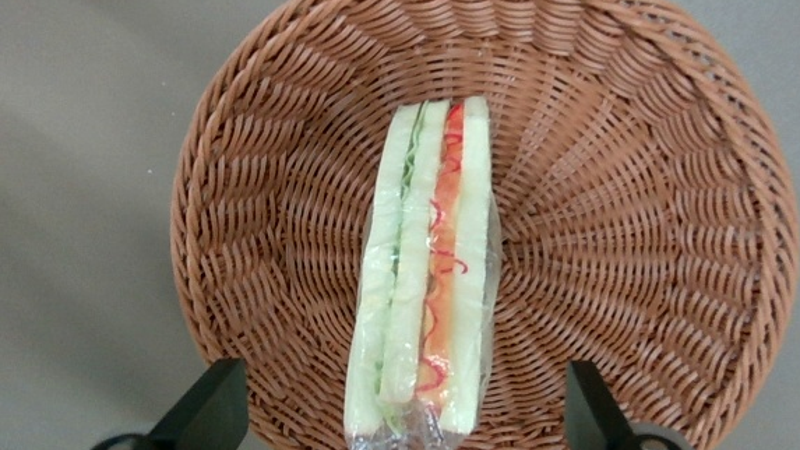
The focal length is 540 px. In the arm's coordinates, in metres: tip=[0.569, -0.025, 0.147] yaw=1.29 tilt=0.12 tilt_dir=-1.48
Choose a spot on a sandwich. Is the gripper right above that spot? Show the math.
Sandwich: at (425, 277)
Going straight down, the gripper lands at: (429, 310)
Error right in the image ≈ -0.003 m
Error up in the image ≈ 0.010 m
Image right, in the arm's axes = (cos(yaw), sin(yaw)) = (cos(1.29), sin(1.29)) = (0.277, 0.961)
Image up, in the arm's axes = (-sin(yaw), cos(yaw)) = (-0.961, 0.277)
Move = error right * image right + error up * image up = -0.003 * (0.277, 0.961) + 0.010 * (-0.961, 0.277) = (-0.010, 0.000) m
New position = tip + move = (0.569, -0.025) + (-0.010, 0.000) = (0.559, -0.025) m
Distance to move = sqrt((-0.010)^2 + 0.000^2) = 0.010 m
Lined up (within 0.02 m)? 0.010 < 0.02, so yes
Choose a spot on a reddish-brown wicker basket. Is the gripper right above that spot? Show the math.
Reddish-brown wicker basket: at (272, 144)
Going straight down, the gripper lands at: (429, 310)
Error right in the image ≈ -0.093 m
Error up in the image ≈ 0.053 m
Image right, in the arm's axes = (cos(yaw), sin(yaw)) = (cos(1.29), sin(1.29)) = (0.277, 0.961)
Image up, in the arm's axes = (-sin(yaw), cos(yaw)) = (-0.961, 0.277)
Move = error right * image right + error up * image up = -0.093 * (0.277, 0.961) + 0.053 * (-0.961, 0.277) = (-0.077, -0.075) m
New position = tip + move = (0.569, -0.025) + (-0.077, -0.075) = (0.492, -0.100) m
Distance to move = sqrt((-0.077)^2 + (-0.075)^2) = 0.107 m
Lined up (within 0.02 m)? 0.107 >= 0.02, so no
